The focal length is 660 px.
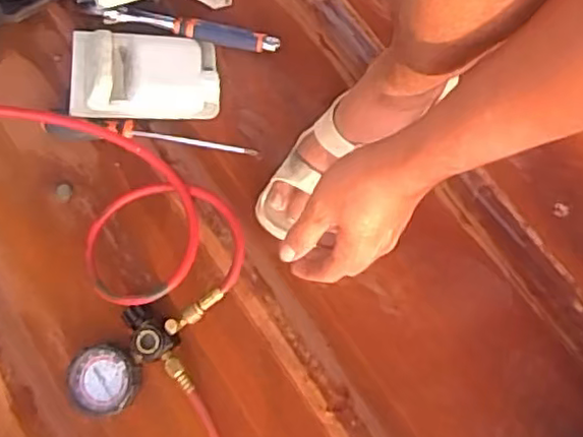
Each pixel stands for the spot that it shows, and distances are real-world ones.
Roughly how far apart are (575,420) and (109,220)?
53.2 cm

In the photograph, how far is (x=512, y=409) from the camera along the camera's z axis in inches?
27.52

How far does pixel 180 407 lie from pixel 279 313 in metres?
0.140

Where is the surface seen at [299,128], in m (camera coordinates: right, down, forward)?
(0.010, -0.108, 0.788)

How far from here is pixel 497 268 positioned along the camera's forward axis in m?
0.739

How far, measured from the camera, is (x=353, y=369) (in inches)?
28.10

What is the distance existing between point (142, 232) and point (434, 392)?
363 millimetres

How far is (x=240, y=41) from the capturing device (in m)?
0.795

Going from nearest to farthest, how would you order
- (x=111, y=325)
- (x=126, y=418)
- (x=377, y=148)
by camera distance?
(x=377, y=148) < (x=126, y=418) < (x=111, y=325)

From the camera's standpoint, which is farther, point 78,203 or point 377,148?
point 78,203

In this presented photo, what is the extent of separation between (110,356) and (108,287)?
2.99 inches

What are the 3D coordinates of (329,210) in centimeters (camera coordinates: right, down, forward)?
(2.8, -0.6, 49.4)

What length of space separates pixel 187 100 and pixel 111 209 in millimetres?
154

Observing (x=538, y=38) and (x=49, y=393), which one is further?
(x=49, y=393)

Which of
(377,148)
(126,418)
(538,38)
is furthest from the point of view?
(126,418)

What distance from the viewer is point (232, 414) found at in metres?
0.698

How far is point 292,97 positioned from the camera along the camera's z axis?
2.603ft

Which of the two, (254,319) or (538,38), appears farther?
(254,319)

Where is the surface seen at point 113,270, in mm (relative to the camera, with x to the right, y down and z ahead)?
(-194, 57, 731)

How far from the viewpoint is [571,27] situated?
1.140ft

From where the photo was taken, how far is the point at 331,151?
69.2 centimetres

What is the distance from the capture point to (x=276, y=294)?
735mm

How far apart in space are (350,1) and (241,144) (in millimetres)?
222
